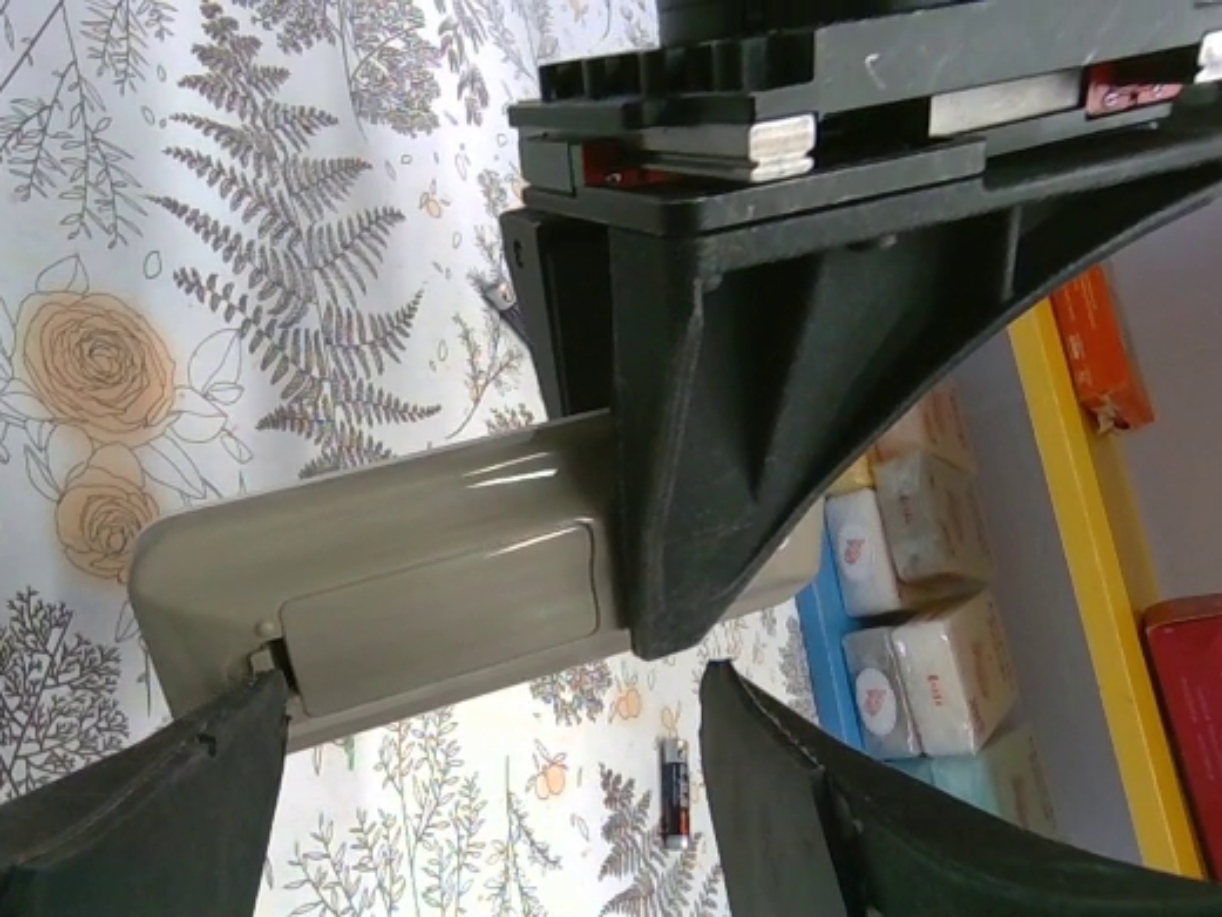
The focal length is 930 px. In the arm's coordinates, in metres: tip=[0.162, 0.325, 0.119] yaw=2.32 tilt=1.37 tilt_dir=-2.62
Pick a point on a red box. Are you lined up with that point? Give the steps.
Red box: at (1195, 634)
Spot straight below the gripper: (410, 711)
Gap right in the image: about 0.417 m
Gap up in the image: about 0.101 m
Image right, in the arm's axes = (cos(yaw), sin(yaw)) = (cos(2.32), sin(2.32)) = (-0.681, 0.732)
Image up, in the arm's axes = (-sin(yaw), cos(yaw)) = (-0.732, -0.681)
Move = gap right * image right + gap up * image up = 0.417 * (-0.681, 0.732) + 0.101 * (-0.732, -0.681) = (-0.358, 0.236) m
New position = tip + move = (0.162, 0.325) + (-0.358, 0.236) = (-0.196, 0.561) m
Distance to move = sqrt((-0.358)^2 + 0.236^2) = 0.429 m
Lined up (within 0.02 m)? 0.429 >= 0.02, so no
